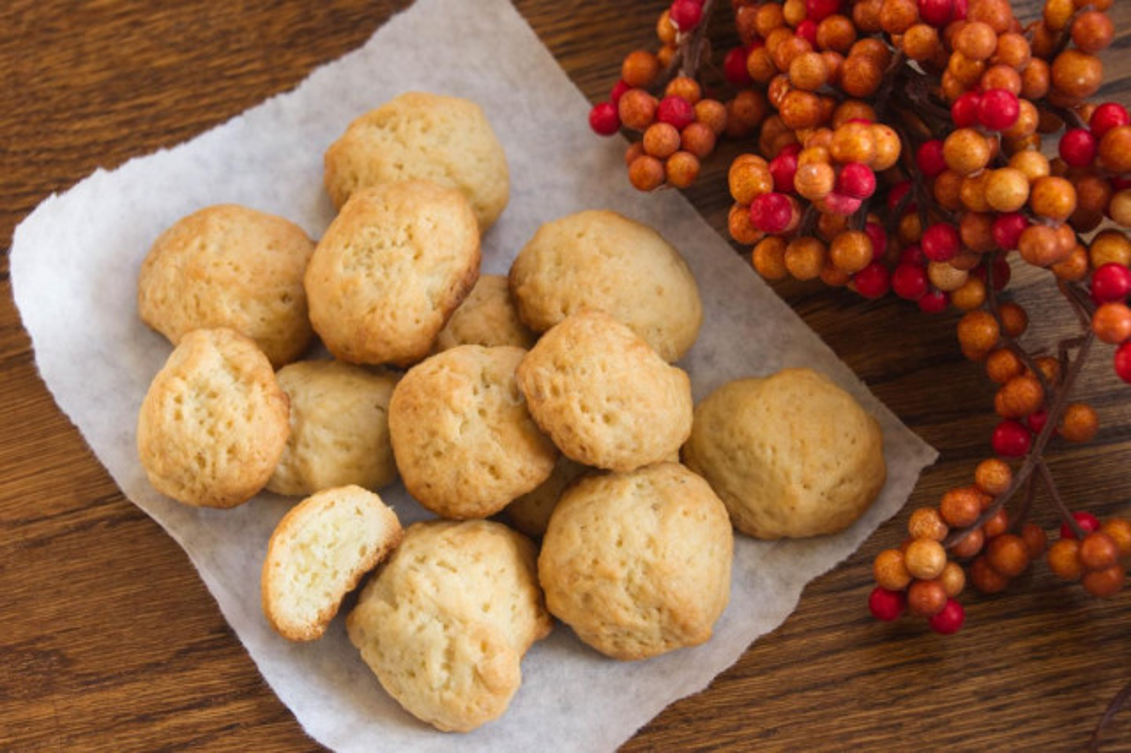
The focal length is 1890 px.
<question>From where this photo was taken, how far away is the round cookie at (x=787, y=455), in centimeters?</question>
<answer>Somewhere near 48 centimeters.</answer>
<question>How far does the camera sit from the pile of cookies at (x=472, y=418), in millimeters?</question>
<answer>The depth is 465 millimeters.</answer>
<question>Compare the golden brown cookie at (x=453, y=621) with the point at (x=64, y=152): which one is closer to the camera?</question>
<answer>Should be the golden brown cookie at (x=453, y=621).</answer>
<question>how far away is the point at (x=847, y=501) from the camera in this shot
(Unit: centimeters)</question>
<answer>Roughly 48 centimeters.</answer>
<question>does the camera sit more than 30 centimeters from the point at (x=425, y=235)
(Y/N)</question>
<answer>Y</answer>
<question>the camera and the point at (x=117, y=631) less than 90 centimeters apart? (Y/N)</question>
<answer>Y</answer>
